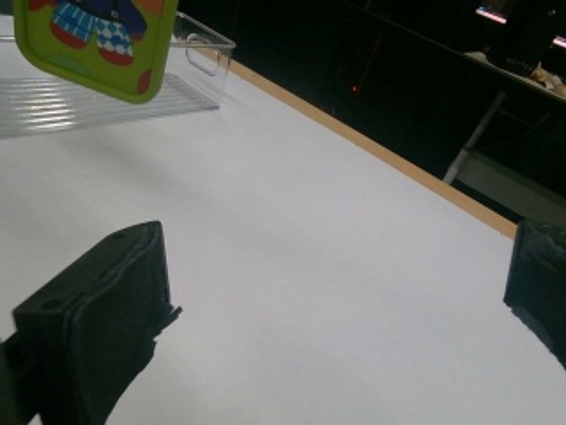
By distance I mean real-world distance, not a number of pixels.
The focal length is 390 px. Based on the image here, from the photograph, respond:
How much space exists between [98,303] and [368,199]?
0.341 meters

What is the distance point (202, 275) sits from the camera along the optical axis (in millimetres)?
242

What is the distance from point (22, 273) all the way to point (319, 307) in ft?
0.552

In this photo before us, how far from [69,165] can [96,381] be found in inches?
10.45

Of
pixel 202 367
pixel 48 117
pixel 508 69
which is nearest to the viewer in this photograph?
pixel 202 367

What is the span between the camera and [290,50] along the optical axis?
5.251ft

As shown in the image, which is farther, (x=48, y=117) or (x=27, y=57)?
(x=48, y=117)

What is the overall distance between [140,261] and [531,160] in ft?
5.915

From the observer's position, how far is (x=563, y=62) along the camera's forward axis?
1278 millimetres

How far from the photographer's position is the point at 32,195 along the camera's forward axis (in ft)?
0.837

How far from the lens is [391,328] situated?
0.829 feet

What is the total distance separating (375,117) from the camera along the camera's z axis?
1914 mm

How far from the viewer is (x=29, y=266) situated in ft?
0.699

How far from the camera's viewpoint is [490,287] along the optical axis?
323 millimetres

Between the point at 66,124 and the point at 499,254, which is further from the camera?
the point at 499,254

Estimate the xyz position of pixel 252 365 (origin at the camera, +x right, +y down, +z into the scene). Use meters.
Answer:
(-0.016, 0.080, 0.203)

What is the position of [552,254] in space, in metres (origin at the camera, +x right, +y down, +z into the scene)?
(0.054, 0.008, 0.074)
